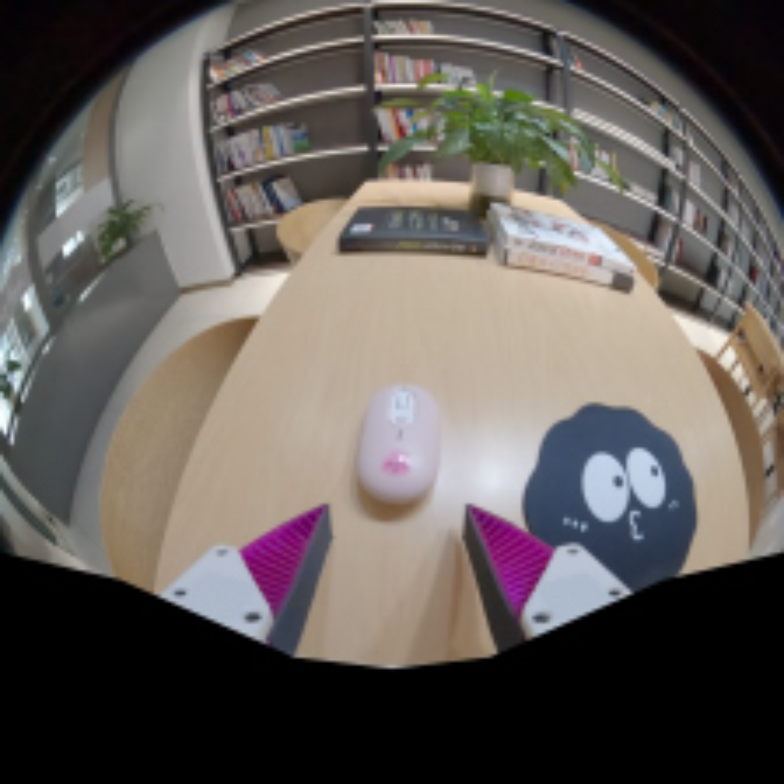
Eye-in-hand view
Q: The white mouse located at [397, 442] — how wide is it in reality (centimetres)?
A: 6
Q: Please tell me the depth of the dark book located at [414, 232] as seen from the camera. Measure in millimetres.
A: 457
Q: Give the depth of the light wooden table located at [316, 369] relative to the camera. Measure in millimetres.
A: 307
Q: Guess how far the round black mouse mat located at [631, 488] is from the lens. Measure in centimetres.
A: 20
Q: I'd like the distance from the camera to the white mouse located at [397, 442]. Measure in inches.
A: 8
